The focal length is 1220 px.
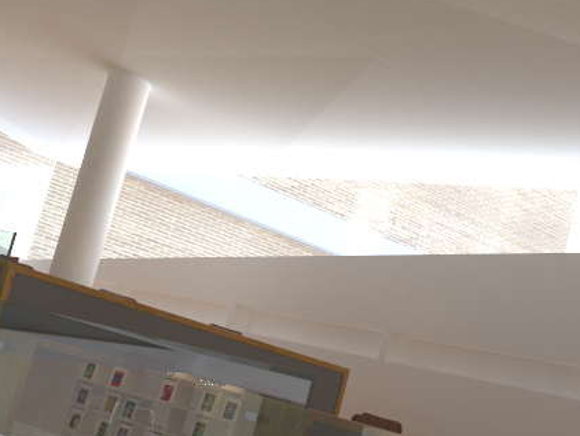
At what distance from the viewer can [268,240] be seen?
1248 cm

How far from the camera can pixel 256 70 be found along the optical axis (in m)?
10.2

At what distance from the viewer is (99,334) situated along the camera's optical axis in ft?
22.8

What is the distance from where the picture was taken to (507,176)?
34.1ft

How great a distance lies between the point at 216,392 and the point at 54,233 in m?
9.88

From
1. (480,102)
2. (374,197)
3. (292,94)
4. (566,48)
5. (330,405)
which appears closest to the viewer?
(566,48)

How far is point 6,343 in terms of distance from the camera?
296 inches

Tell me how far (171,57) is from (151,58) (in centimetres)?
32

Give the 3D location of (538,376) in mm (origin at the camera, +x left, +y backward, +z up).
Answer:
(-1965, -9701, -1250)

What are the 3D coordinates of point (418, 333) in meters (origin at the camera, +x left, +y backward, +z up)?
(-1.10, -10.45, -0.98)

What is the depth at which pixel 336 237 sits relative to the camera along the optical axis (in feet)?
38.5

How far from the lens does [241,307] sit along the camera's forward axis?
12.4 m

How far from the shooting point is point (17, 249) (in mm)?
15912

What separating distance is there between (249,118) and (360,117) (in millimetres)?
1607

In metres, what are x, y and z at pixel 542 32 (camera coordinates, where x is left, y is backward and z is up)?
(-1.57, -7.57, 1.15)

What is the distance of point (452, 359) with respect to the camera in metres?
10.4

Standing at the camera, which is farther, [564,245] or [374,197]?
[374,197]

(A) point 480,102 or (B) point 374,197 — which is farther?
(B) point 374,197

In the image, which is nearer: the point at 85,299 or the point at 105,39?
the point at 85,299

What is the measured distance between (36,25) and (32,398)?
514 centimetres

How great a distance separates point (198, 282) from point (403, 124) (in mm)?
3609

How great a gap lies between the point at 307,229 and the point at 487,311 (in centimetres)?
264

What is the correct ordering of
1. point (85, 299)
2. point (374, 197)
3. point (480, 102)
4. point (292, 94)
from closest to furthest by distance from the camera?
1. point (85, 299)
2. point (480, 102)
3. point (292, 94)
4. point (374, 197)
